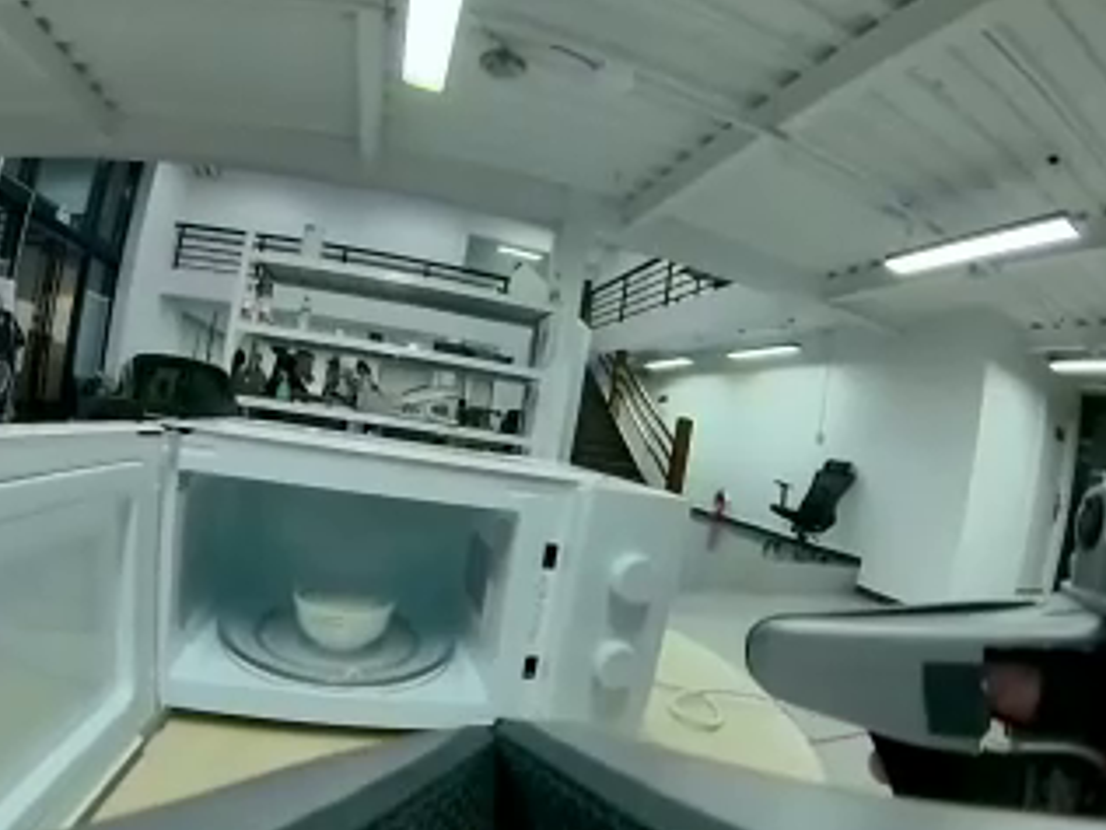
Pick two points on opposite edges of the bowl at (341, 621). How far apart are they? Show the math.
Real size ≈ 8.5 cm
Edge pixels: (299, 623), (386, 623)
Apparent size = 386 − 299 = 87 px
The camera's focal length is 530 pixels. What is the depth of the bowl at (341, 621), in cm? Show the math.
Depth = focal length × real size ÷ apparent size = 530 × 8.5 ÷ 87 = 51.8 cm
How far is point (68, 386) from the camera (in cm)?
434.3
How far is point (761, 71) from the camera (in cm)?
199.2
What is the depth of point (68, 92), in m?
2.297
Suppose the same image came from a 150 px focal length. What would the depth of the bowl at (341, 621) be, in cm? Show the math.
Depth = focal length × real size ÷ apparent size = 150 × 8.5 ÷ 87 = 14.7 cm
